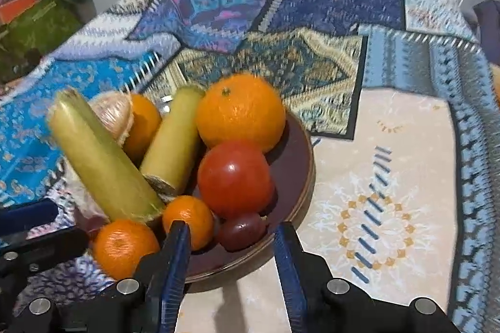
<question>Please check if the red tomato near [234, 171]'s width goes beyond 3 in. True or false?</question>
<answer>false</answer>
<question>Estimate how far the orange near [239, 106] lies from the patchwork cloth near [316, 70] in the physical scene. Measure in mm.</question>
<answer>approximately 141 mm</answer>
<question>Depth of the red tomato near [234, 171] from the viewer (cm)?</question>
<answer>approximately 17.1 cm</answer>
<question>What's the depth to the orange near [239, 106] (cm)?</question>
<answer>approximately 20.2 cm</answer>
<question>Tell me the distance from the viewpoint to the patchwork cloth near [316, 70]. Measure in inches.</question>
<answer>approximately 11.7 in</answer>
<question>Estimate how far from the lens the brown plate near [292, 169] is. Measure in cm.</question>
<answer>approximately 20.5 cm</answer>
